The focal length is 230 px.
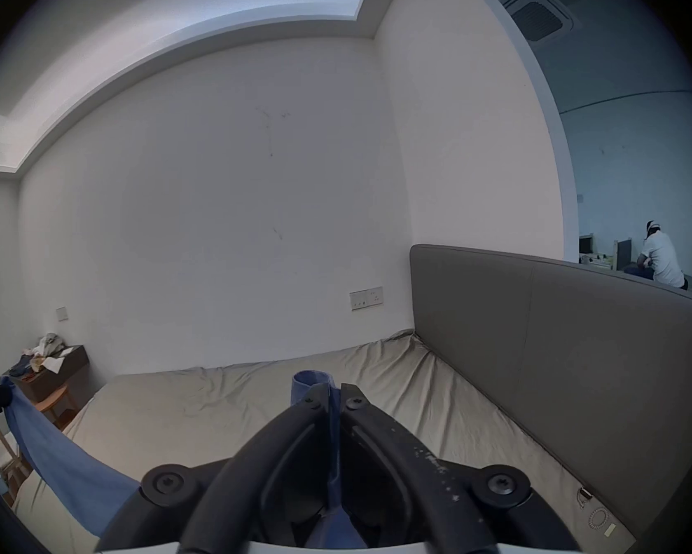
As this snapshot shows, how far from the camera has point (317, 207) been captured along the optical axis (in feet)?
3.564

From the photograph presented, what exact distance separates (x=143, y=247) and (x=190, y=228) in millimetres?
324

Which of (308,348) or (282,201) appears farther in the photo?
(308,348)

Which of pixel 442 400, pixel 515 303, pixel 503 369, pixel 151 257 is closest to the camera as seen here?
pixel 515 303

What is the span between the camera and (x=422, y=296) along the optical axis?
1088 millimetres

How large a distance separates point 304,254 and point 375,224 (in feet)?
1.257

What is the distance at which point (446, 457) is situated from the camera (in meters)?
0.480

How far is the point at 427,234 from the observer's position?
3.427 ft

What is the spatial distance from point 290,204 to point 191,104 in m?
0.855

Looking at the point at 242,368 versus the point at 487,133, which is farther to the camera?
the point at 242,368

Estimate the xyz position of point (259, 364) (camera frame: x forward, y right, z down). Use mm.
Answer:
(1127, -457, 460)

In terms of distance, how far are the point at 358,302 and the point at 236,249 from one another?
0.665m

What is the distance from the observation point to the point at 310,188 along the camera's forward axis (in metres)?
1.066

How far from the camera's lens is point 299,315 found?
115.2 cm

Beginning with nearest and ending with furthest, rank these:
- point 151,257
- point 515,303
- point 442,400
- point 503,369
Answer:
point 515,303, point 503,369, point 442,400, point 151,257

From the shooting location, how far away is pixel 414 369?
93.5 centimetres

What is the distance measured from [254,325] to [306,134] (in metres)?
0.997

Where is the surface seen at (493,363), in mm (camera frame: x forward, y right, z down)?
(620, 473, 272)

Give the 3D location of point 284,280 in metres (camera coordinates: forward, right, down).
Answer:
(1.113, -0.300, 0.016)

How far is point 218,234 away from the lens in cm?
101.7

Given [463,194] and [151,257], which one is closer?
[463,194]

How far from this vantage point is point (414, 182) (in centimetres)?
105.9

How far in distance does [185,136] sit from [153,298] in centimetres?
88.4
